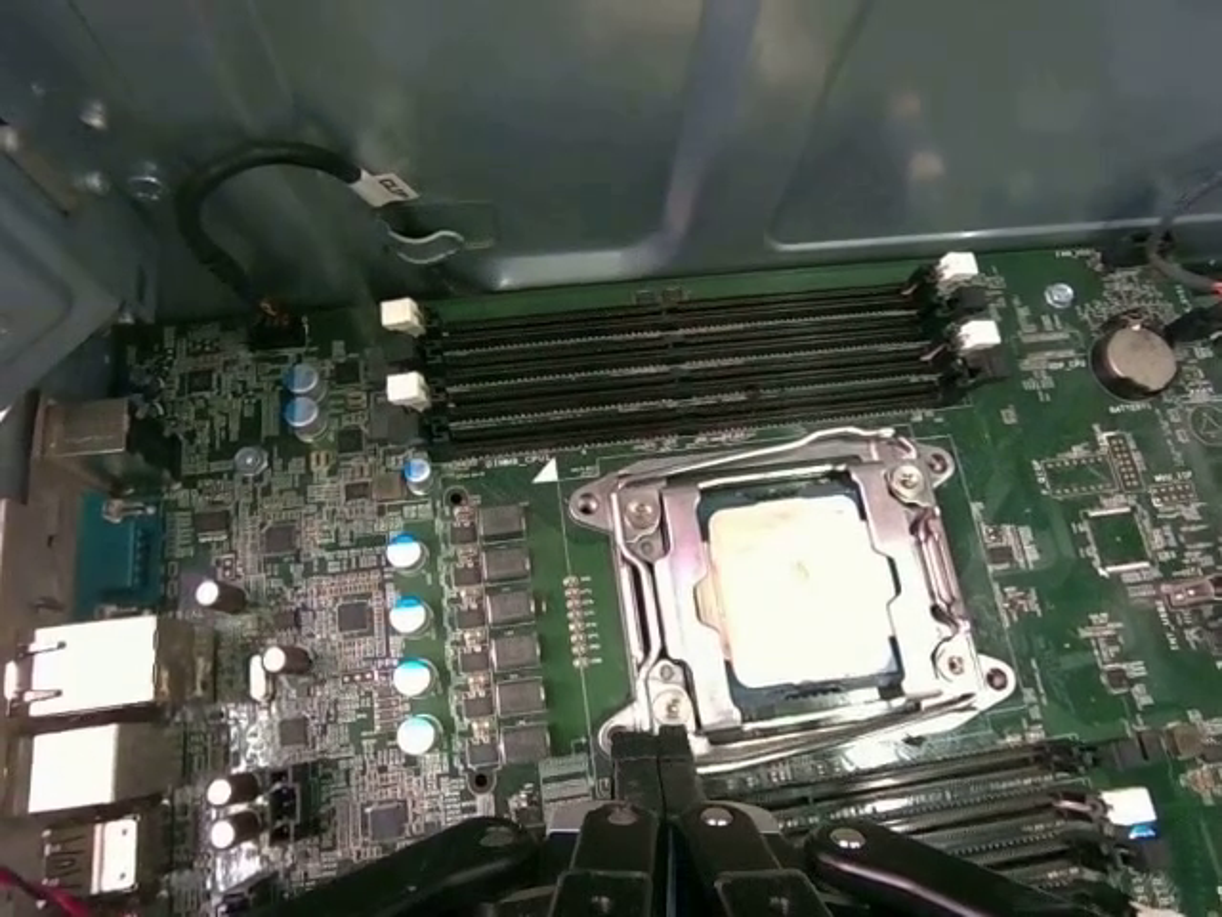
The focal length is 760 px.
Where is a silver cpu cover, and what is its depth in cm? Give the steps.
Location: (795, 619)
Edges: (624, 624), (954, 571)
Span in the image = √((954 - 624)² + (624 - 571)²) = 334 px
Actual span ≈ 8.3 cm
Distance = focal length · actual span / span in the image = 760 · 8.3 / 334 = 18.9 cm
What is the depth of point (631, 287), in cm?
21.1
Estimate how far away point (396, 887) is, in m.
0.091
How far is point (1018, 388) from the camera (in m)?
0.211
